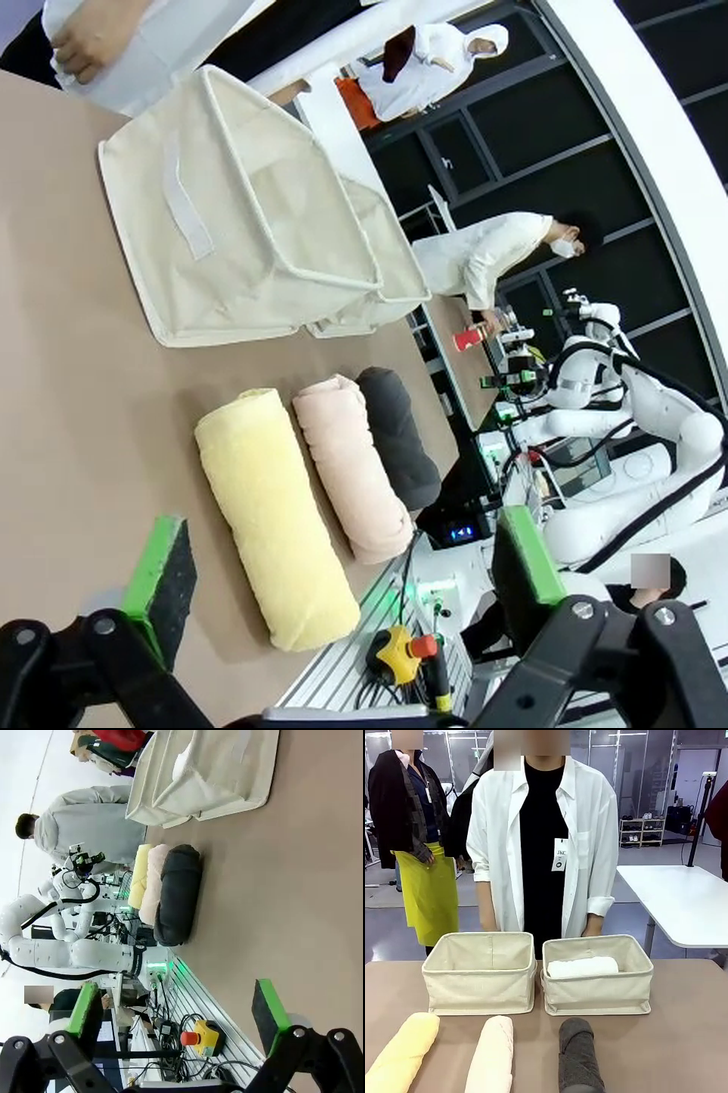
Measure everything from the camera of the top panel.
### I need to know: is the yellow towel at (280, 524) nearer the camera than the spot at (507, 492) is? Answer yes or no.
yes

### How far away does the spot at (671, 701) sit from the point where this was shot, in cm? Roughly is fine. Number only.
8

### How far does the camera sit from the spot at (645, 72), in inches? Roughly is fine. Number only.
151

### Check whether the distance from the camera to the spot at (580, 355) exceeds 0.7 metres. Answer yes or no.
yes

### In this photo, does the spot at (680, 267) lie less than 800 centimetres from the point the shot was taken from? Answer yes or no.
yes

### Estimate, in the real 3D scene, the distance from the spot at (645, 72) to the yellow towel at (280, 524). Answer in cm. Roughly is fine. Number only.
498

